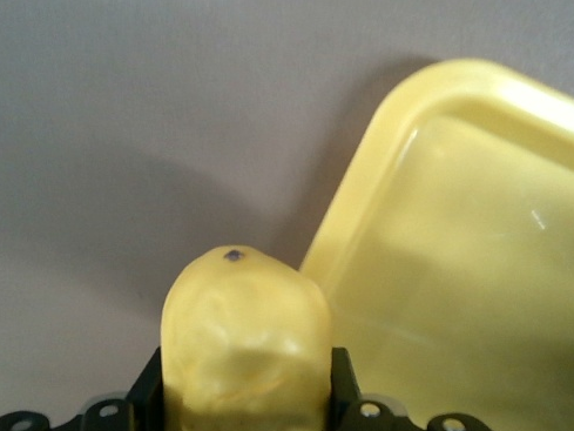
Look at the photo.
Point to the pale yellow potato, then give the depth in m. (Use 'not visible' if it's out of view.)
[242, 343], 0.124 m
